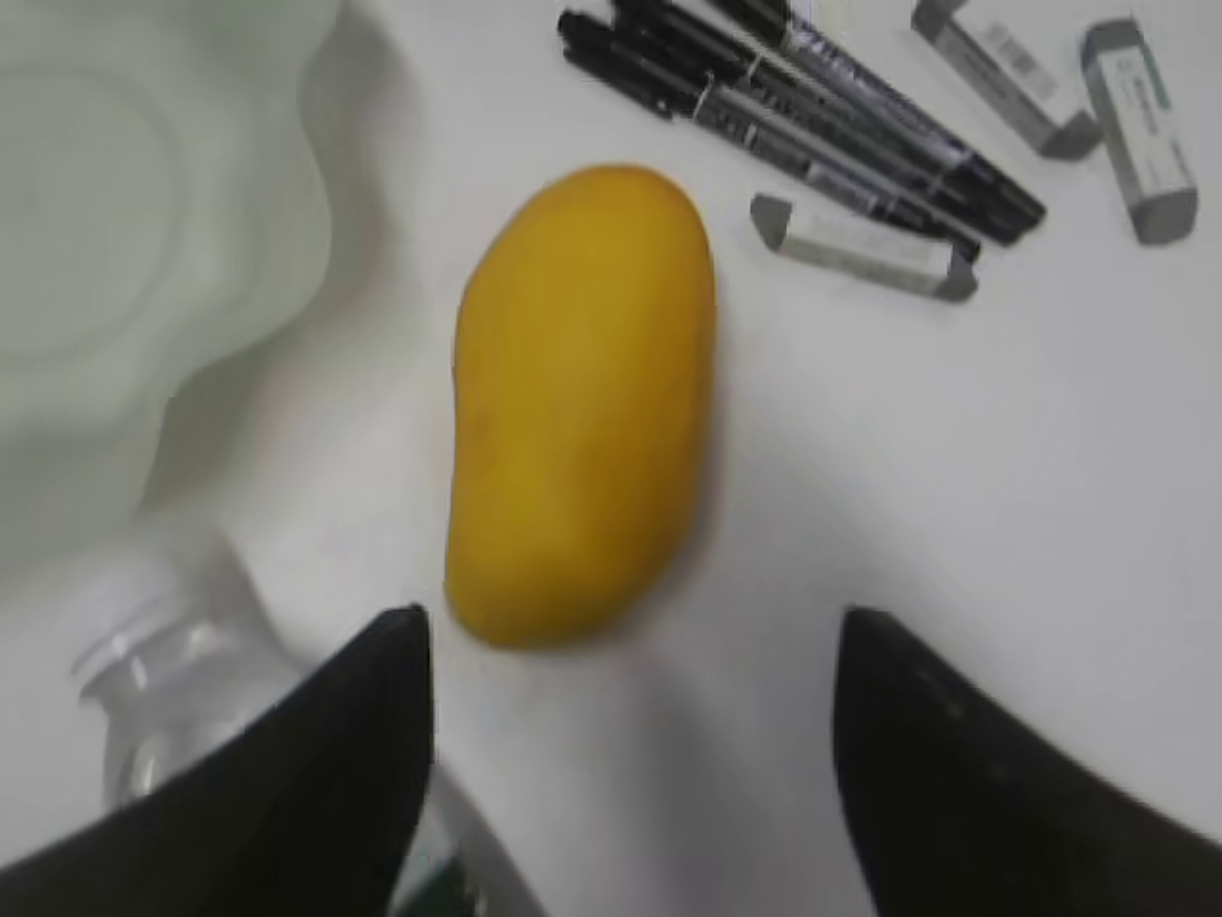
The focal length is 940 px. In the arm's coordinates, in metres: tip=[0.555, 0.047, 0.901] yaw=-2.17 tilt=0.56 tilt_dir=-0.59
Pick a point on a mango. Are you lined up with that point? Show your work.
Mango: pixel (587, 319)
Going straight down, the gripper lands at: (624, 652)
Error right in the image ≈ -0.009 m
Error up in the image ≈ 0.071 m
Image right, in the arm's axes = (cos(yaw), sin(yaw)) = (cos(-2.17), sin(-2.17)) = (-0.564, -0.826)
Image up, in the arm's axes = (-sin(yaw), cos(yaw)) = (0.826, -0.564)
Move = error right × image right + error up × image up = -0.009 × (-0.564, -0.826) + 0.071 × (0.826, -0.564) = (0.064, -0.033) m
New position = tip + move = (0.555, 0.047) + (0.064, -0.033) = (0.619, 0.014) m
Distance to move = √(0.064² + (-0.033)²) = 0.072 m
Lined up (within 0.02 m)? 0.072 ≥ 0.02, so no
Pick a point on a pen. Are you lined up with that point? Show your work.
Pen: pixel (812, 42)
Going straight down, the gripper lands at: (624, 652)
Error right in the image ≈ 0.053 m
Error up in the image ≈ 0.173 m
Image right, in the arm's axes = (cos(yaw), sin(yaw)) = (cos(-2.17), sin(-2.17)) = (-0.564, -0.826)
Image up, in the arm's axes = (-sin(yaw), cos(yaw)) = (0.826, -0.564)
Move = error right × image right + error up × image up = 0.053 × (-0.564, -0.826) + 0.173 × (0.826, -0.564) = (0.113, -0.141) m
New position = tip + move = (0.555, 0.047) + (0.113, -0.141) = (0.668, -0.094) m
Distance to move = √(0.113² + (-0.141)²) = 0.181 m
Lined up (within 0.02 m)? 0.181 ≥ 0.02, so no
